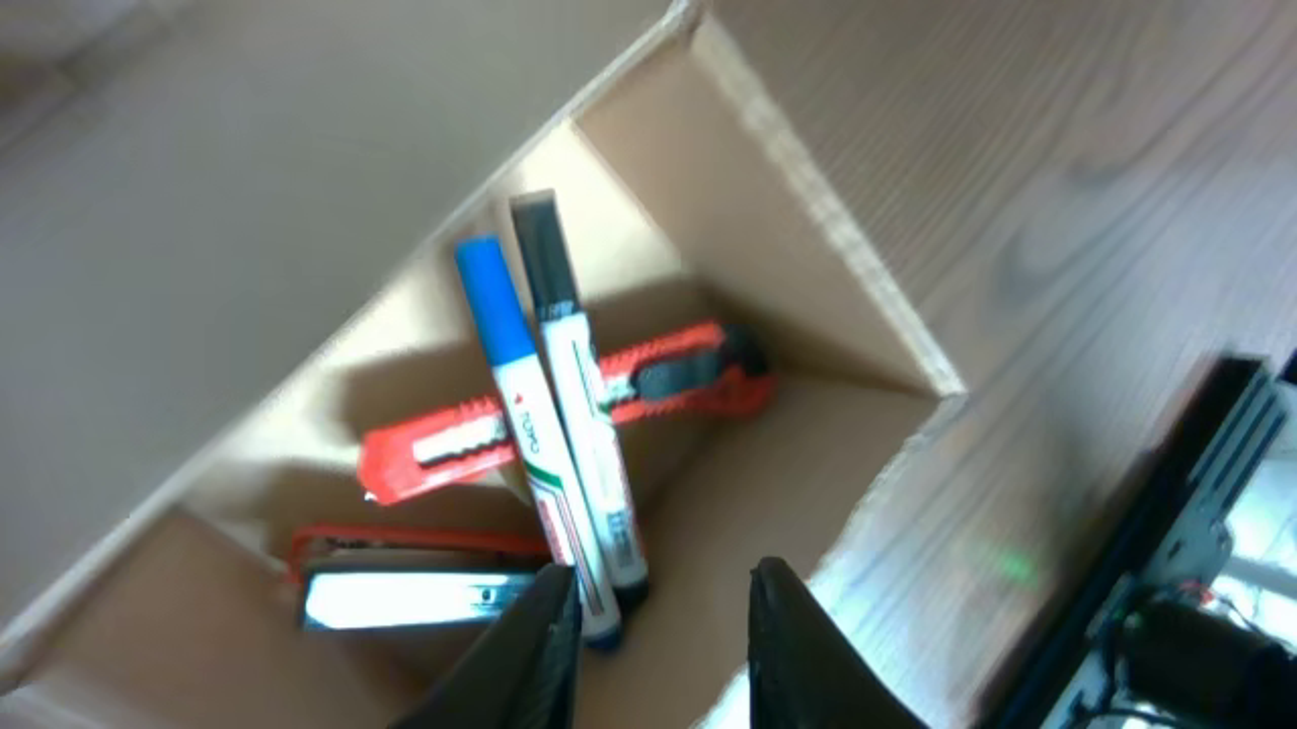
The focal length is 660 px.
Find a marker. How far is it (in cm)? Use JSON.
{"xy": [483, 274], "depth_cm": 19.3}
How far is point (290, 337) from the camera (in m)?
0.122
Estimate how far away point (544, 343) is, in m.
0.205
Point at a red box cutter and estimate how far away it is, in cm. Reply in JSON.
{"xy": [696, 371], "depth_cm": 23.7}
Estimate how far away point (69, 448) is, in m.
0.126
